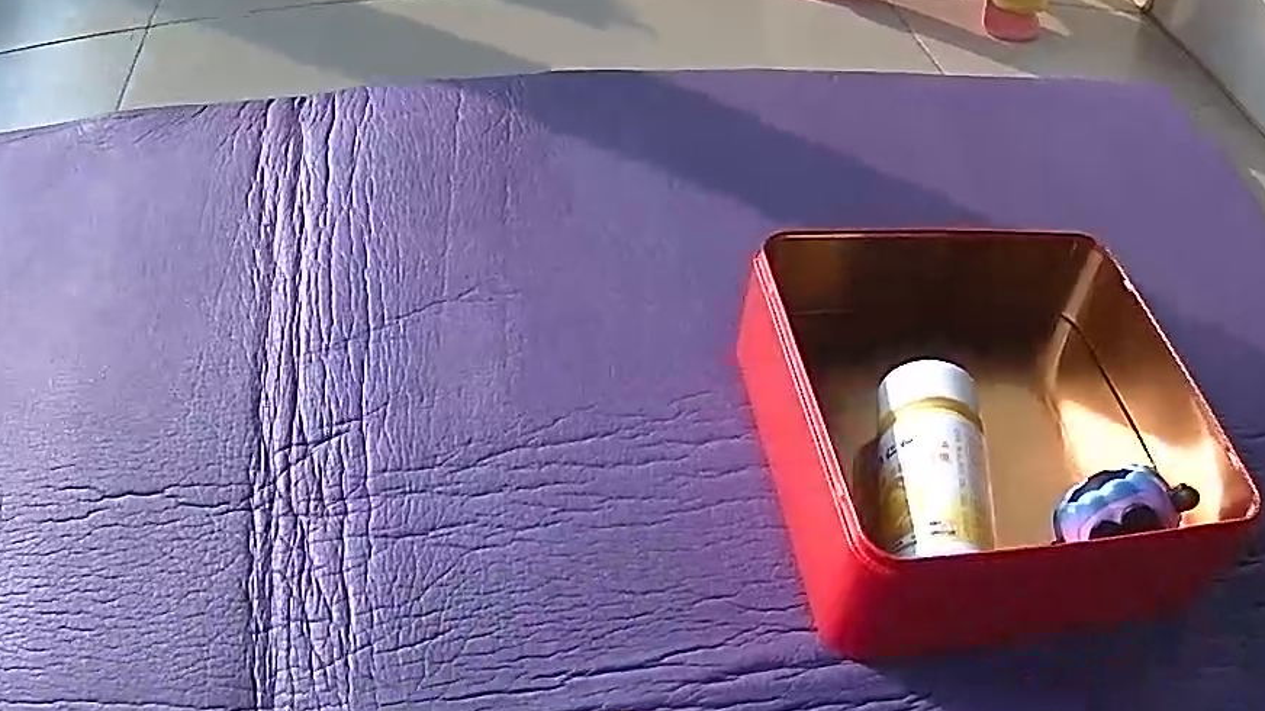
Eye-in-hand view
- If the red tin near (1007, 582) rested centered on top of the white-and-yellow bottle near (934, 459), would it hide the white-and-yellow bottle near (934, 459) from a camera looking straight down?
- yes
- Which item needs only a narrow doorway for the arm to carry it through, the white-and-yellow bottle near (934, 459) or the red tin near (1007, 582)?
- the white-and-yellow bottle
